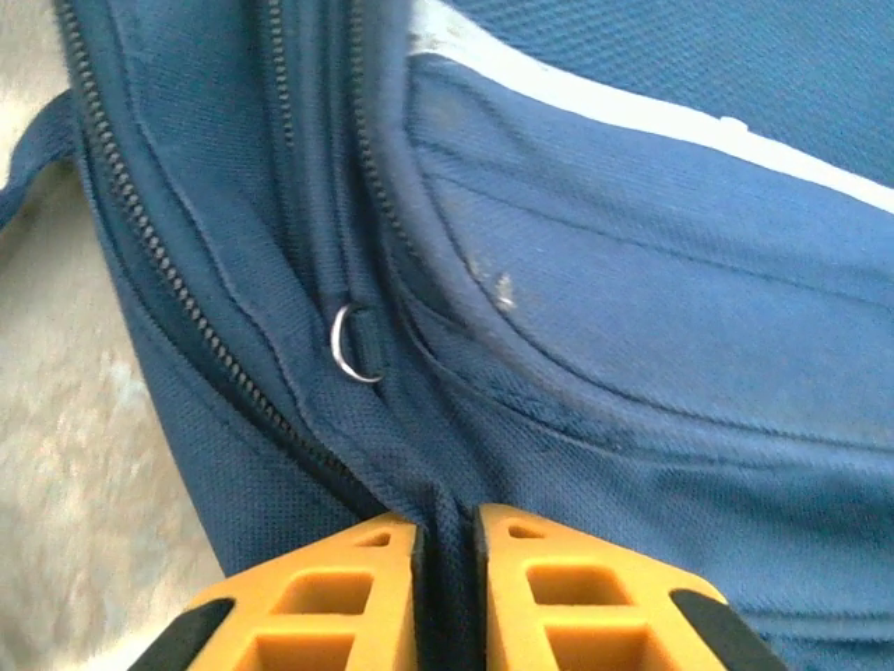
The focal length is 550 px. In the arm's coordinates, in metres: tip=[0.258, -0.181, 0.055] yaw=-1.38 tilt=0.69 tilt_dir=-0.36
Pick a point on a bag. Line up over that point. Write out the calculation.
Bag: at (449, 257)
Going straight down, the gripper lands at: (445, 530)
Offset right in the picture ≈ 0.000 m
Offset up in the picture ≈ 0.048 m
Picture right, in the arm's axes = (cos(yaw), sin(yaw)) = (cos(-1.38), sin(-1.38)) = (0.190, -0.982)
Picture up, in the arm's axes = (-sin(yaw), cos(yaw)) = (0.982, 0.190)
Move = offset right × picture right + offset up × picture up = 0.000 × (0.190, -0.982) + 0.048 × (0.982, 0.190) = (0.047, 0.009) m
Goal = tip + move = (0.258, -0.181) + (0.047, 0.009) = (0.305, -0.172) m
Distance to move = √(0.047² + 0.009²) = 0.048 m
Lined up before the move (within 0.02 m)? 0.048 ≥ 0.02, so no
